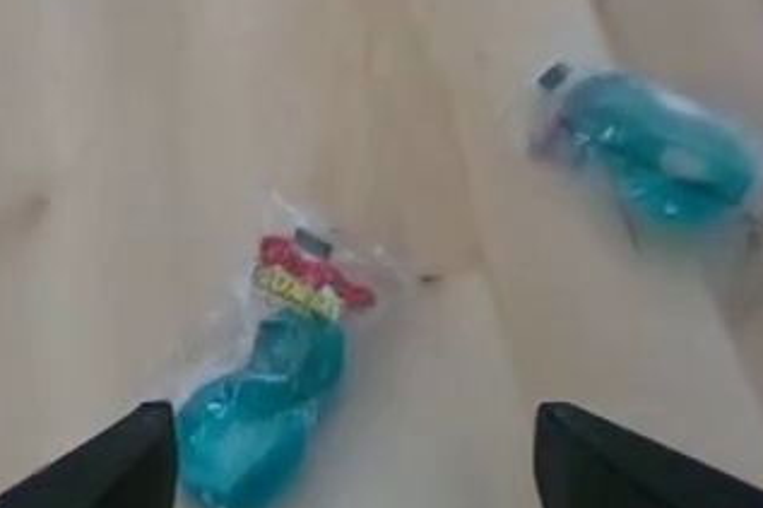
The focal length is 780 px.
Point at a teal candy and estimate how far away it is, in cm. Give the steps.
Location: (246, 422)
Opposite edges: (190, 493), (342, 336)
Size in the image = sqrt((342 - 190)**2 + (493 - 336)**2) = 219 px
True size ~ 4.1 cm
Distance = focal length * true size / size in the image = 780 * 4.1 / 219 = 14.6 cm
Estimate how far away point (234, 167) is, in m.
0.18
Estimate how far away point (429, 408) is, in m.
0.15
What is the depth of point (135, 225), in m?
0.18
